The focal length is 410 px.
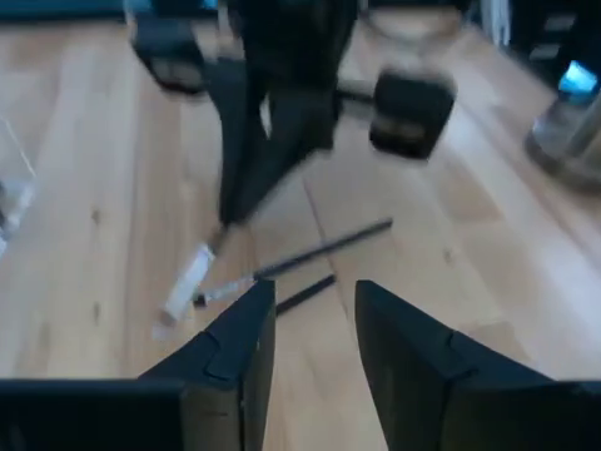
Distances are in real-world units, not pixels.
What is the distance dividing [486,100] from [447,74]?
5.6 centimetres

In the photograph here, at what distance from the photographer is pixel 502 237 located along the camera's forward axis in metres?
0.279

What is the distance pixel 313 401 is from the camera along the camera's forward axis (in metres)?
0.197

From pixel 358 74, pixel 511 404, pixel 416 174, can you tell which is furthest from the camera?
pixel 358 74

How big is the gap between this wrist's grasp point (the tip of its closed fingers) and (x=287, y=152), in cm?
12.2

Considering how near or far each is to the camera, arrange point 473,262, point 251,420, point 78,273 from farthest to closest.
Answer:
point 473,262
point 78,273
point 251,420

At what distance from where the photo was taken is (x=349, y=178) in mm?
309

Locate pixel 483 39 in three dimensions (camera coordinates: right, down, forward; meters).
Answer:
(0.218, -0.221, 0.493)

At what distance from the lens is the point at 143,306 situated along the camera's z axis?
8.84 inches

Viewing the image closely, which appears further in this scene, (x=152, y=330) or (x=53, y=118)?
(x=53, y=118)

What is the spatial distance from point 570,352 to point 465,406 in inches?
8.45

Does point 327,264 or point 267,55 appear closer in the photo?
point 267,55

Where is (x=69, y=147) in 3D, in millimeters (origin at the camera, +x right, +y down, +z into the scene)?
(-183, -62, 312)

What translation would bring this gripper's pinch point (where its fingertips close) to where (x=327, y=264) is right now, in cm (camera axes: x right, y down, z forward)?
(1.2, 0.4, 14.3)

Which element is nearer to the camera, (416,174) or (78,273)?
(78,273)

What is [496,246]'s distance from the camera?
27.4 cm

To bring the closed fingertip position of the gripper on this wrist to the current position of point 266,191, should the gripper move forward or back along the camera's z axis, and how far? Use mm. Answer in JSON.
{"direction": "forward", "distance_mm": 110}

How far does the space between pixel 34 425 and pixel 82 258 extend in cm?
23.5

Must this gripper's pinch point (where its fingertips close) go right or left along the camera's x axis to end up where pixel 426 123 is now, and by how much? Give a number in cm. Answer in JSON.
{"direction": "right", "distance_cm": 5.6}

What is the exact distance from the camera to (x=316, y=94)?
0.213 metres

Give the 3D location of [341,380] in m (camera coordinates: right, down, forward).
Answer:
(0.020, 0.078, 0.205)

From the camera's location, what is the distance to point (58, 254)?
0.243 m

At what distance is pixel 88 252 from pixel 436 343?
23.5cm

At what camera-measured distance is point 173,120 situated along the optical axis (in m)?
0.344

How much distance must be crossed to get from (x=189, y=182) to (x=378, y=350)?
0.237 metres

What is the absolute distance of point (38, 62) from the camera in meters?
0.399

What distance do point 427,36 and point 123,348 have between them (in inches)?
18.59
